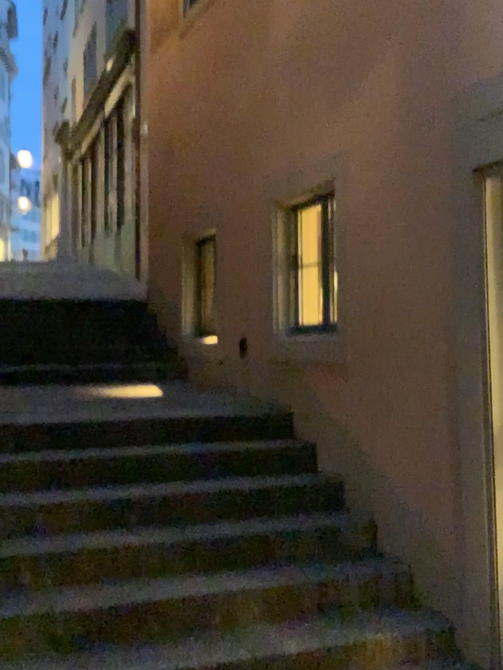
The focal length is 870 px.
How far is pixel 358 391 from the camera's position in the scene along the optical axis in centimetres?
480

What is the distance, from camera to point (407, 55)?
4.30 meters

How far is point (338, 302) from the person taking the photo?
16.4 ft

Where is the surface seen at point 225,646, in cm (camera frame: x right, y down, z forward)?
(-11, 131, 373)

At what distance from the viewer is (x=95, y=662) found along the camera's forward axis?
3.58m

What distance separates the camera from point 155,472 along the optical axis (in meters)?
4.91

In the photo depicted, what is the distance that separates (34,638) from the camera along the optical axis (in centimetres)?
366

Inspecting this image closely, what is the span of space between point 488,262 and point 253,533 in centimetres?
183

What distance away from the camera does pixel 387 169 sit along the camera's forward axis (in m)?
4.49

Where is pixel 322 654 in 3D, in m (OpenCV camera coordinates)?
(0.30, 1.36, 3.79)

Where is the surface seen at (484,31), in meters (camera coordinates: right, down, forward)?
(1.01, -1.32, 3.71)

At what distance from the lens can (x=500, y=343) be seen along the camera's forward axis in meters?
3.78

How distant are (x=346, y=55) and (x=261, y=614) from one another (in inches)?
119

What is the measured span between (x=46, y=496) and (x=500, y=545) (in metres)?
2.25

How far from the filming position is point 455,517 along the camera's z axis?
397 centimetres

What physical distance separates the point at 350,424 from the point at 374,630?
125 centimetres
